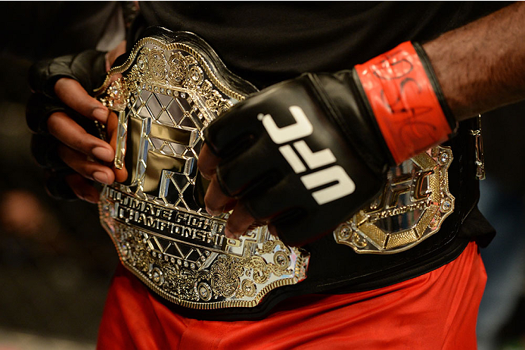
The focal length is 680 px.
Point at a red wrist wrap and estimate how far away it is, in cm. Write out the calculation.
Pixel: (403, 102)
Opposite edges: (383, 54), (423, 149)
Apparent span = √((423 - 383)² + (149 - 54)²) = 103 px
True span ≈ 7.6 cm
Depth = focal length · true span / apparent span = 680 · 7.6 / 103 = 50.2 cm
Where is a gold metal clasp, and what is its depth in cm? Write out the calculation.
Pixel: (479, 149)
Opposite edges: (477, 114), (480, 179)
Apparent span = √((480 - 477)² + (179 - 114)²) = 65 px
True span ≈ 5.9 cm
Depth = focal length · true span / apparent span = 680 · 5.9 / 65 = 61.7 cm
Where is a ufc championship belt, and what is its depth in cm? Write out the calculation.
Pixel: (176, 186)
Opposite edges: (119, 144), (409, 247)
Apparent span = √((409 - 119)² + (247 - 144)²) = 308 px
True span ≈ 28.1 cm
Depth = focal length · true span / apparent span = 680 · 28.1 / 308 = 62.0 cm
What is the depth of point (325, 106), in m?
0.51
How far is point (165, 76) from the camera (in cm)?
61.5
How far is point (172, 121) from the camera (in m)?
0.62
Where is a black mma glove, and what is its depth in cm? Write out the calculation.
Pixel: (327, 140)
Opposite edges: (222, 190), (438, 88)
Apparent span = √((438 - 222)² + (190 - 88)²) = 239 px
True span ≈ 17.8 cm
Depth = focal length · true span / apparent span = 680 · 17.8 / 239 = 50.6 cm
